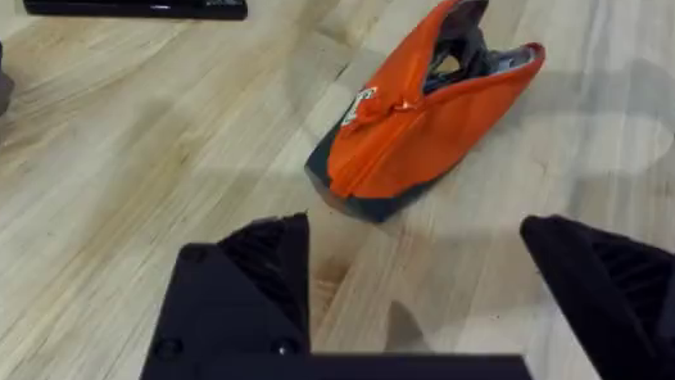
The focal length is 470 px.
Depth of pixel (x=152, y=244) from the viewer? 302 millimetres
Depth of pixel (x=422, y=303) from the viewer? 339 millimetres
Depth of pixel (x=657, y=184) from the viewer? 485 millimetres
